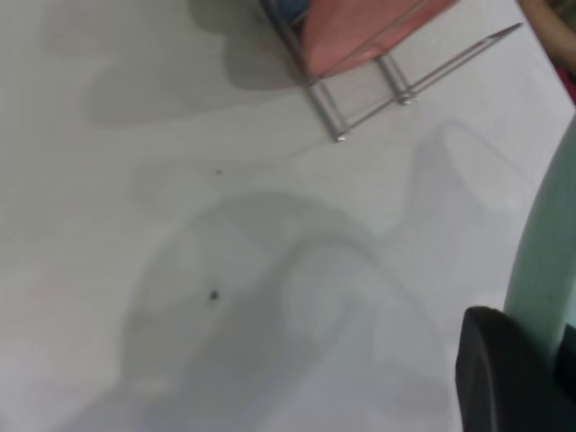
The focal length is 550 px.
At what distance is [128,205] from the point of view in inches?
9.68

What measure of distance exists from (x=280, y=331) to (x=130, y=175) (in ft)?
0.346

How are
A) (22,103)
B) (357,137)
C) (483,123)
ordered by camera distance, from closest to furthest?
1. (22,103)
2. (357,137)
3. (483,123)

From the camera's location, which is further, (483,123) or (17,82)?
(483,123)

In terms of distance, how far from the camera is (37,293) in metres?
0.214

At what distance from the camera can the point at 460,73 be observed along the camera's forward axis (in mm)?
430

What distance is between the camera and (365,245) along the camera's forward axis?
0.327 metres

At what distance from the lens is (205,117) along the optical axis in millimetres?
284

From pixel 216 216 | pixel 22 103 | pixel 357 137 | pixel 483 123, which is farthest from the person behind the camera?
pixel 483 123

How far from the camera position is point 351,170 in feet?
1.100

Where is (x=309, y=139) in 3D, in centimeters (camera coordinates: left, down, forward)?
(-0.9, -4.9, 32.3)

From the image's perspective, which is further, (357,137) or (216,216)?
(357,137)

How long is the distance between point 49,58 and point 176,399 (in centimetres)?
15.7

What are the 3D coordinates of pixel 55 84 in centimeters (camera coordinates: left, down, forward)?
(10.3, -6.0, 24.1)

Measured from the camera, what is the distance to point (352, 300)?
12.21 inches

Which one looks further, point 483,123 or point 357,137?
point 483,123

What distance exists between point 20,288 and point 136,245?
0.163 ft

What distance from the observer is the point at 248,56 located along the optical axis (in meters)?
0.315

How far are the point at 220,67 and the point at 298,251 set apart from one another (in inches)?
4.25

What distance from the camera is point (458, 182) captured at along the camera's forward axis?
39.0 centimetres

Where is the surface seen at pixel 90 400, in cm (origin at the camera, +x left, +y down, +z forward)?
(7.9, 6.9, 21.5)

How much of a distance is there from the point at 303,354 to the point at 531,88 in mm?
351

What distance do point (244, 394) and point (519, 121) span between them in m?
0.340
